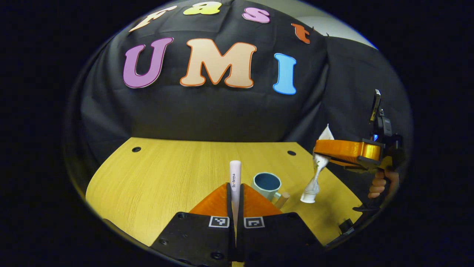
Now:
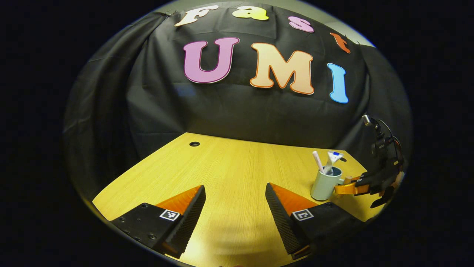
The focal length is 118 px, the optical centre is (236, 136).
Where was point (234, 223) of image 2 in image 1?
hidden
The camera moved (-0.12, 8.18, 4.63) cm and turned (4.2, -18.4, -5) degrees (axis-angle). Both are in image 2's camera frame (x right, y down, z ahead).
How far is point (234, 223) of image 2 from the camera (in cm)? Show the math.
Same point in image 1: hidden, so can't triangulate
Estimated depth ≈ 20.4 cm
